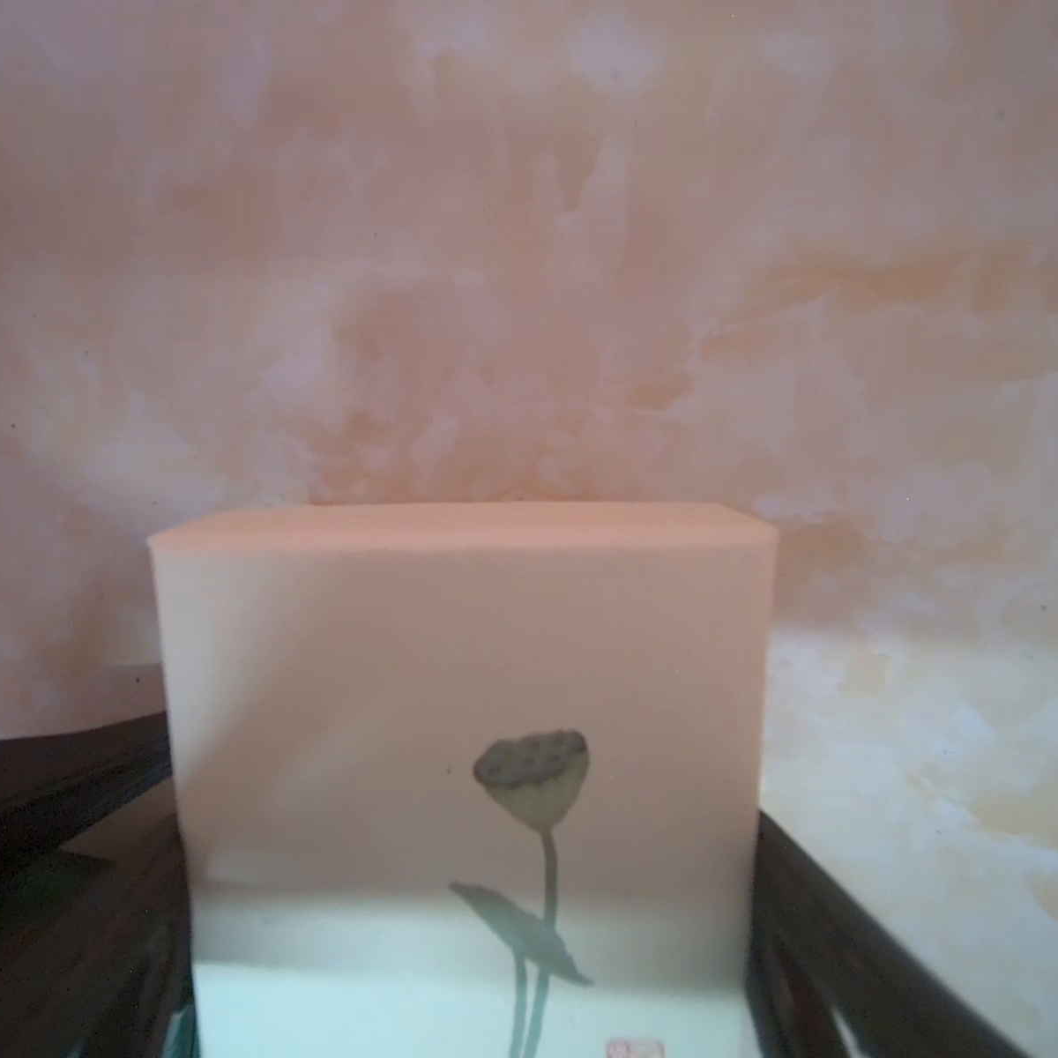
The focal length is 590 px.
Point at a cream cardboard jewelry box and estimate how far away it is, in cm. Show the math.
Pixel: (464, 689)
Edges: (174, 780), (757, 780)
Span in pixels = 757 − 174 = 583 px
Actual span ≈ 7.8 cm
Distance = focal length × actual span / span in pixels = 590 × 7.8 / 583 = 7.9 cm
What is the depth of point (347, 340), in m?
0.133
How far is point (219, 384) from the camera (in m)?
0.138
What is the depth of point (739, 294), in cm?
12.2
